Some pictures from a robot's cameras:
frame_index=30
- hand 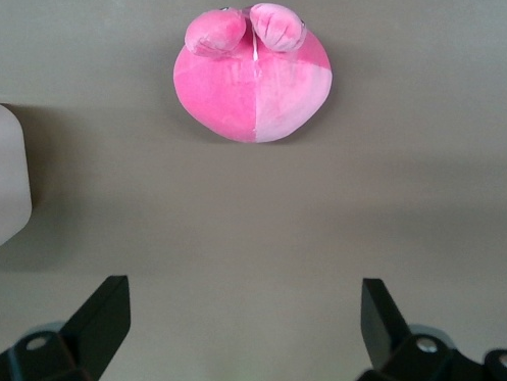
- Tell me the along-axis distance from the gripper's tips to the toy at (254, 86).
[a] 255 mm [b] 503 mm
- a
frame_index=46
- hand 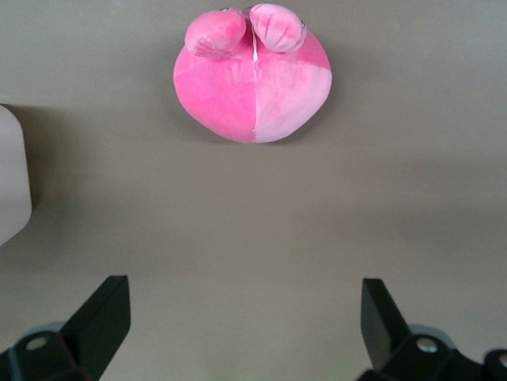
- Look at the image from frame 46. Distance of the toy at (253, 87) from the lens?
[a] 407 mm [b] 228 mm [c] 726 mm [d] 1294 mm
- a
